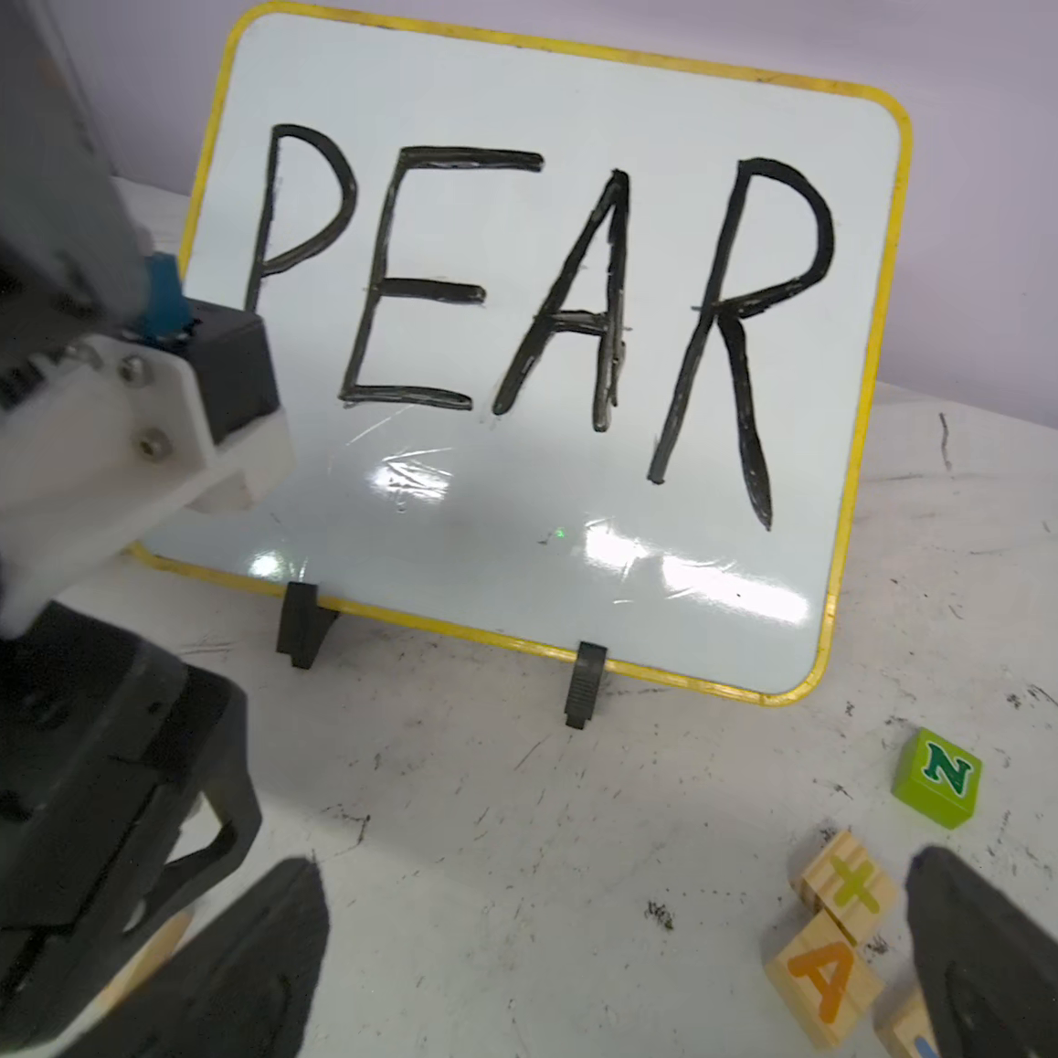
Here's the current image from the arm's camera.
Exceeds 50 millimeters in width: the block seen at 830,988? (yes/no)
No

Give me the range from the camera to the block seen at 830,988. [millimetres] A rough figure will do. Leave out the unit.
227

